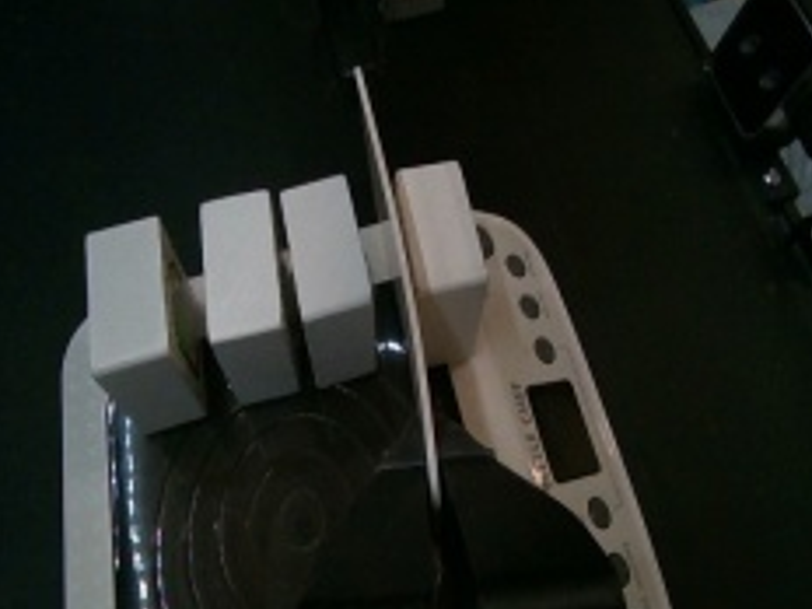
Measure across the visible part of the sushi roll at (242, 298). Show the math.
Physical size ≈ 2.3 cm
Edges: (206, 304), (279, 293)
Size in the image = sqrt((279 - 206)^2 + (304 - 293)^2) = 74 px
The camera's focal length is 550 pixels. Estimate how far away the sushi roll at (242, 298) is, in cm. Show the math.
Distance from the camera = focal length * physical size / size in the image = 550 * 2.3 / 74 = 17.1 cm
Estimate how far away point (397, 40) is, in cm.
29.8
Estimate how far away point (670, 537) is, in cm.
21.1
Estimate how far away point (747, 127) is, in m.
0.280
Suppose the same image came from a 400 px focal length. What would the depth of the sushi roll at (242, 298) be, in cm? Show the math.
Distance from the camera = focal length * physical size / size in the image = 400 * 2.3 / 74 = 12.4 cm
